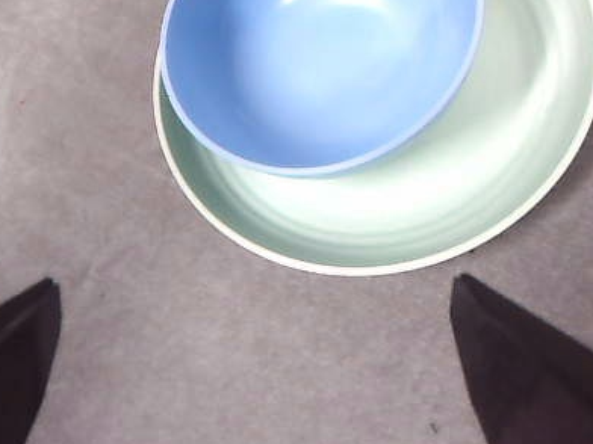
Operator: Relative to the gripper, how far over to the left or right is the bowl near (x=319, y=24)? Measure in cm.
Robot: Right: 3.2 centimeters.
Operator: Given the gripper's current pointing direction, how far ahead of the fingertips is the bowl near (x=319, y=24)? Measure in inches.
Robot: 9.3 inches.
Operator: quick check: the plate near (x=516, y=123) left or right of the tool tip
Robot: Right.
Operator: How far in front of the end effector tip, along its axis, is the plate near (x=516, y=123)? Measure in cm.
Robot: 17.2 centimeters.
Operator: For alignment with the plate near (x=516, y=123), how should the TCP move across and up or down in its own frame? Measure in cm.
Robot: Right: 11.2 centimeters; down: 2.9 centimeters.
